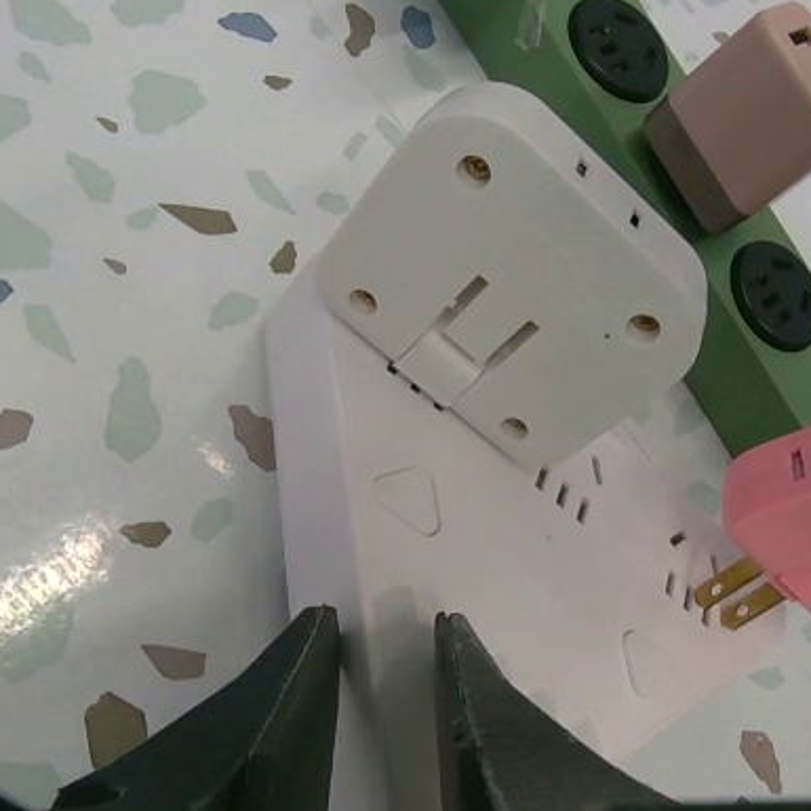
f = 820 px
**Tell me the sideways distance I'd have to cover to line up with the square white adapter located at (506, 295). Use a full sentence.**
For the fingers to line up with the square white adapter located at (506, 295), the hand should shift 22 millimeters right.

**How much approach distance remains between the fingertips and the tan adapter located at (769, 116)? Use a full sentence.**
The gripper's remaining advance to be level with the tan adapter located at (769, 116) is 129 millimeters.

**Distance of the flat white power strip located at (523, 592) from the lens? Use a full sentence.**
In this image, the depth of the flat white power strip located at (523, 592) is roughly 169 millimeters.

**From the tips of the fingers, how far is it to the green power strip located at (776, 327)? Use a full sentence.**
The green power strip located at (776, 327) is located 164 millimeters from the end effector's fingertips.

